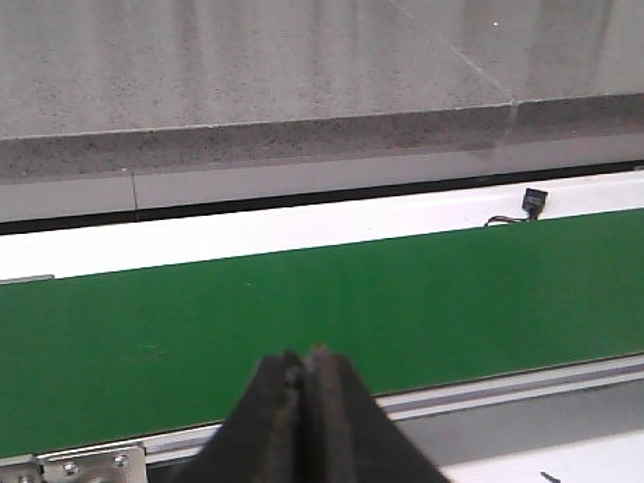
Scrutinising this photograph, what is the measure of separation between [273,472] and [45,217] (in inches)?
24.18

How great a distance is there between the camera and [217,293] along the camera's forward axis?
0.46 meters

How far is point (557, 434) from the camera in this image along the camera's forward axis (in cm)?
45.4

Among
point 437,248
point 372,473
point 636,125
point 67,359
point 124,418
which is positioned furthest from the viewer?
point 636,125

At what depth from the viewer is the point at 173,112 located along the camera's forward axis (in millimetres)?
638

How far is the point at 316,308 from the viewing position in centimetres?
44.5

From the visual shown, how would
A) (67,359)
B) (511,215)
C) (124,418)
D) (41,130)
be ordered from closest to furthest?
(124,418) < (67,359) < (41,130) < (511,215)

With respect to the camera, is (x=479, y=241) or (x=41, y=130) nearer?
(x=479, y=241)

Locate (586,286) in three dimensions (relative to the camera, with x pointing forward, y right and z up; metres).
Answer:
(0.473, 0.180, -0.030)

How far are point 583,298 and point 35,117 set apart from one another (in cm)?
48.4

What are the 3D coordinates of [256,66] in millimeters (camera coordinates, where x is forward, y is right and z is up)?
(749, -72, 193)

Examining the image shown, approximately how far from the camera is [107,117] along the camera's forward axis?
62.0cm

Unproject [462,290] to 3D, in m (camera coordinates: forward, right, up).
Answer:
(0.465, 0.095, -0.033)

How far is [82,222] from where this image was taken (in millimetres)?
648

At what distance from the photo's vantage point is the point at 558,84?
2.378 feet

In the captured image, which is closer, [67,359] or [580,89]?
[67,359]

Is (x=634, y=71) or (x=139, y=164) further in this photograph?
(x=634, y=71)

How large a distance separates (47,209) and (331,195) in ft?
0.90

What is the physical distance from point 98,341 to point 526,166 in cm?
50.6

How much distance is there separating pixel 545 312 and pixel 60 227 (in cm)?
44.4

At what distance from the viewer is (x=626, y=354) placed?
0.42 metres

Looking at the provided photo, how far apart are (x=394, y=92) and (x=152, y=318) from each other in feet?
1.23

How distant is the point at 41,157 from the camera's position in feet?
1.95
